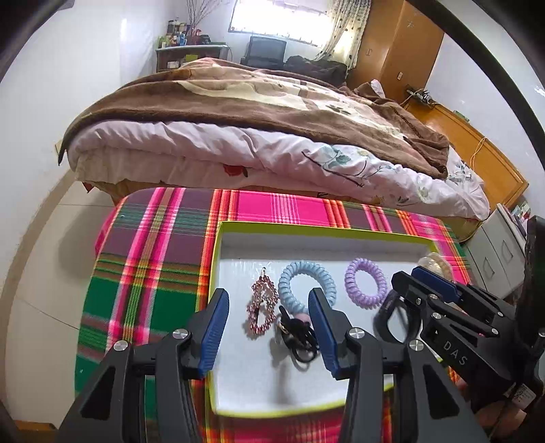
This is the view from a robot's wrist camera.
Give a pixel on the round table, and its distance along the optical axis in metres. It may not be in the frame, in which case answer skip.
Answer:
skip
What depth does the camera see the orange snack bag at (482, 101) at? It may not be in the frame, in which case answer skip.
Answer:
skip
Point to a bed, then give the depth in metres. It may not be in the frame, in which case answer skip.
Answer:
(239, 150), 0.459m
